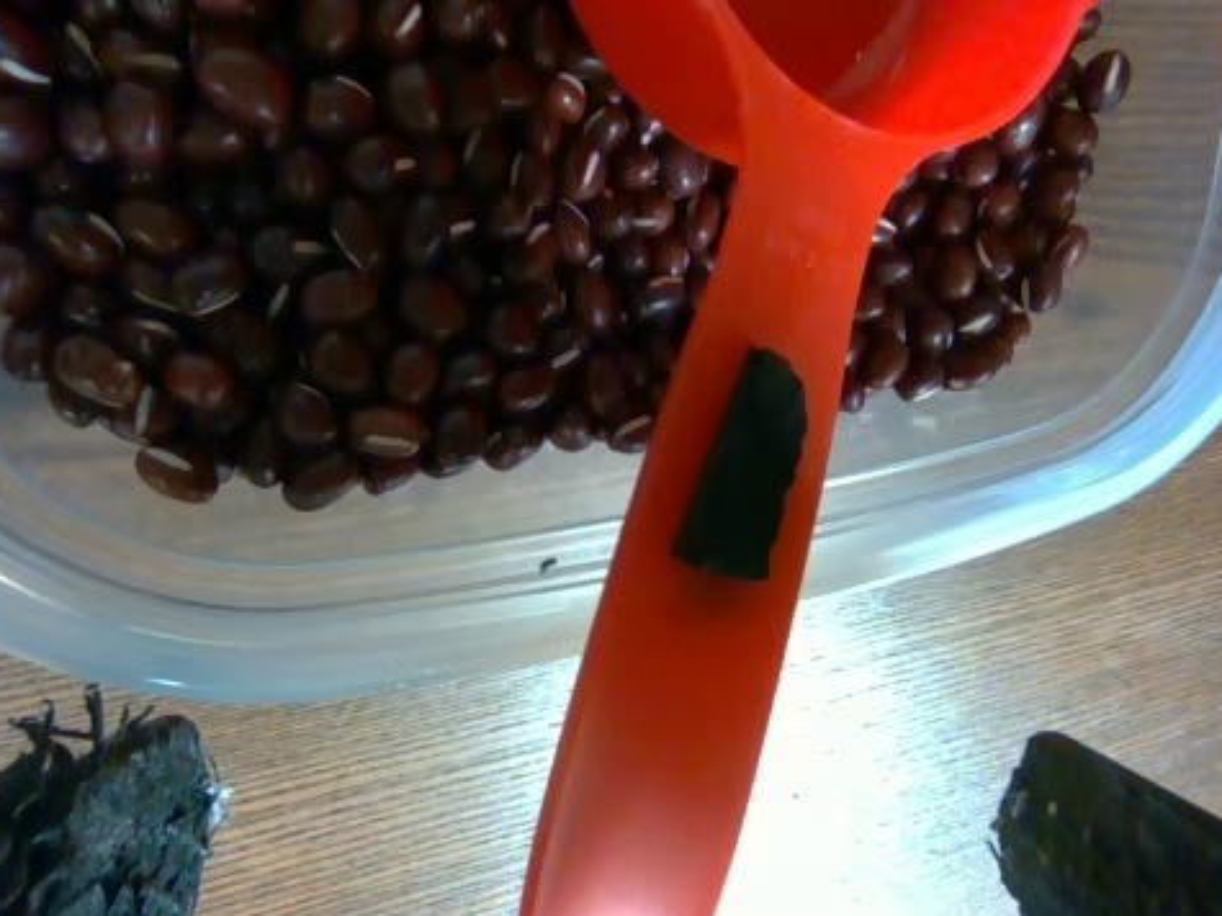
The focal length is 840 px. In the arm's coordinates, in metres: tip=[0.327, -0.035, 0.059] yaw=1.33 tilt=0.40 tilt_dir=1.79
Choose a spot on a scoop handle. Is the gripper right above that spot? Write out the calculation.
Scoop handle: at (685, 652)
Going straight down, the gripper lands at: (491, 560)
Offset right in the picture ≈ -0.001 m
Offset up in the picture ≈ 0.025 m, ignoring height (the point only appears below the landing spot because of the viewpoint)
Picture right, in the arm's axes = (cos(yaw), sin(yaw)) = (cos(1.33), sin(1.33)) = (0.238, 0.971)
Picture up, in the arm's axes = (-sin(yaw), cos(yaw)) = (-0.971, 0.238)
Move = offset right * picture right + offset up * picture up = -0.001 * (0.238, 0.971) + 0.025 * (-0.971, 0.238) = (-0.025, 0.005) m
Goal = tip + move = (0.327, -0.035) + (-0.025, 0.005) = (0.302, -0.030) m
Distance to move = sqrt((-0.025)^2 + 0.005^2) = 0.025 m
Lined up (within 0.02 m)? 0.025 >= 0.02, so no
